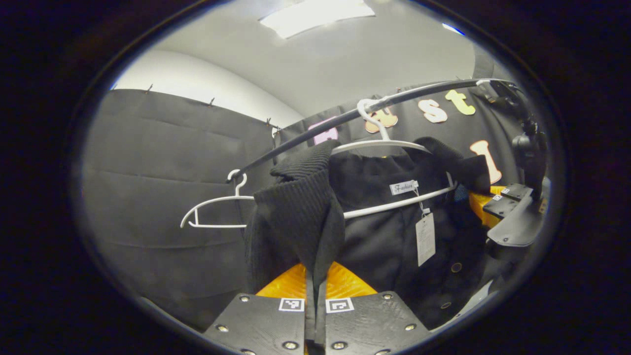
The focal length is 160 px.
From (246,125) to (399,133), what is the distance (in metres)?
1.187

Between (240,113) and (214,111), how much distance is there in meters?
0.273

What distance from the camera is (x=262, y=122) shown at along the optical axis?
1.382m

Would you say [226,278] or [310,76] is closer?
[226,278]

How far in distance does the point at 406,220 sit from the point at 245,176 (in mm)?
475

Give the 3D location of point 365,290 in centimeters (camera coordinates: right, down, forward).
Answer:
(3.2, 7.9, 7.2)

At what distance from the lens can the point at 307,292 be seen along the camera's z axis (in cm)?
7.6

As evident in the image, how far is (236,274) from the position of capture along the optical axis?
66.3 cm

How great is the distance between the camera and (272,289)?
0.075 metres

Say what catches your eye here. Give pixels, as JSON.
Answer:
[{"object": "white hanger", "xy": [382, 142]}]

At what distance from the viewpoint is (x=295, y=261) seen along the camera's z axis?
131 millimetres

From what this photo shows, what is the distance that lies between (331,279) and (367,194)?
138 millimetres

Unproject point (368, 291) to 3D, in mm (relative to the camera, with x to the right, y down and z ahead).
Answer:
(33, 79, 70)

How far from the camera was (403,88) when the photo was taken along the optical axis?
0.872 m

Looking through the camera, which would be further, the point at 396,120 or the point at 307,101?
the point at 307,101

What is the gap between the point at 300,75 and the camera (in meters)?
1.860

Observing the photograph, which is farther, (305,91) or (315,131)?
(305,91)

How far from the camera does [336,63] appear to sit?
1613 millimetres
